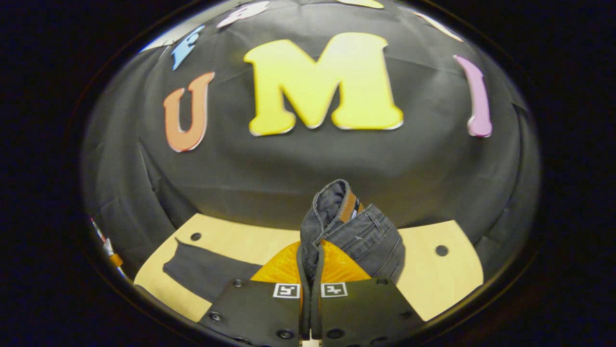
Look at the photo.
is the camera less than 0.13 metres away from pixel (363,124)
No
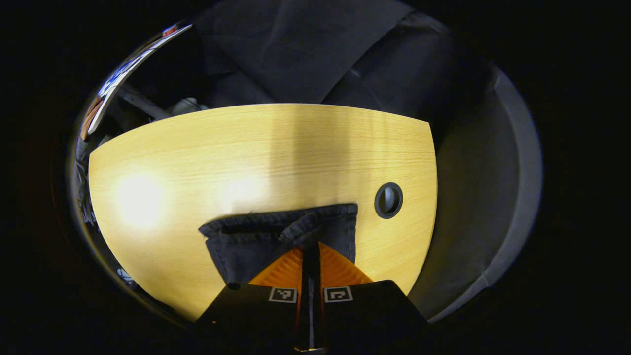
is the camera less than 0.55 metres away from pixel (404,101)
Yes
